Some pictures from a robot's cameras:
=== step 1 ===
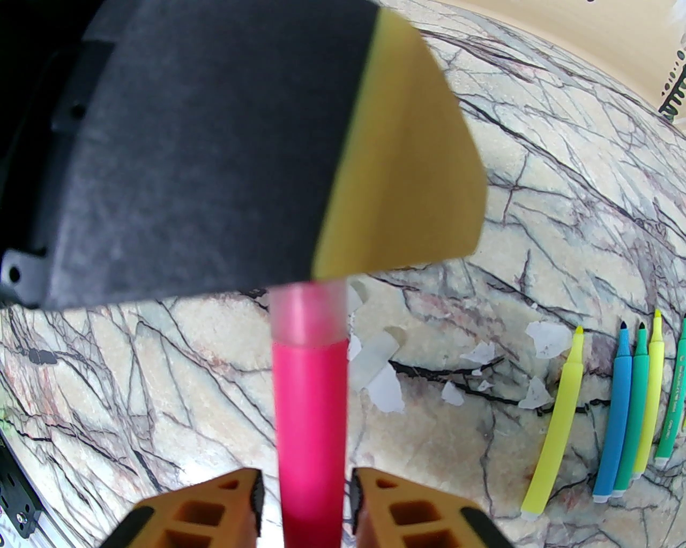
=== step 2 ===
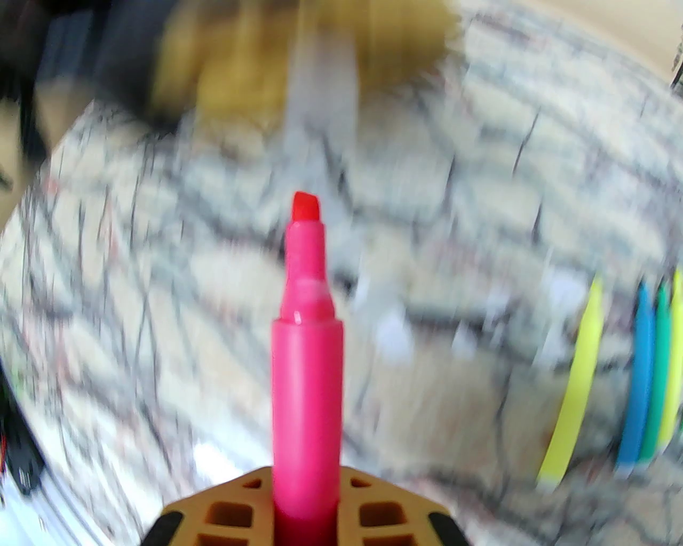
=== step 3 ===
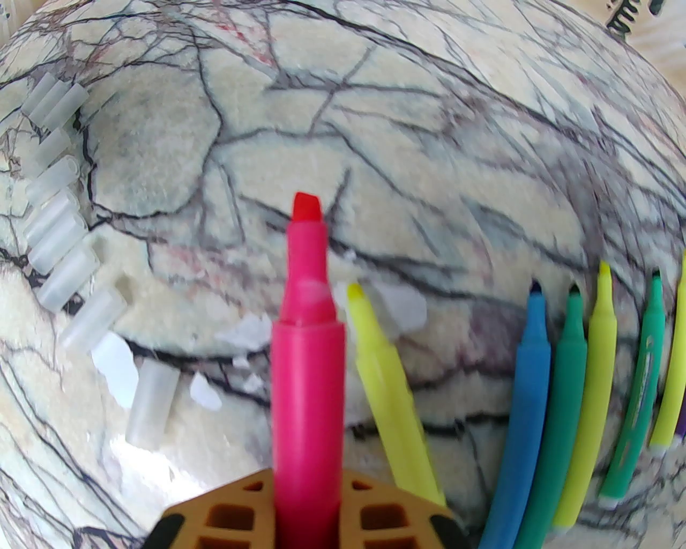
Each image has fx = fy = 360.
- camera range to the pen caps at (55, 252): 6 inches
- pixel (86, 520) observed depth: 5 inches
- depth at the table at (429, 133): 6 inches
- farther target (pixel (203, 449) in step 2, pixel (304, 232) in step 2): pixel (203, 449) in step 2
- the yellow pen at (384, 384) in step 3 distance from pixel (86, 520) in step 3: 6 inches
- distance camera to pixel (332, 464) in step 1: 3 inches
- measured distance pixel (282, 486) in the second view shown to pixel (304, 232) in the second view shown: 2 inches
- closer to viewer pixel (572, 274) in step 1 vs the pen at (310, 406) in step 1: the pen at (310, 406) in step 1
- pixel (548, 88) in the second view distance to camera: 9 inches
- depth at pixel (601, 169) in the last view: 5 inches
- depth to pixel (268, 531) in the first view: 7 inches
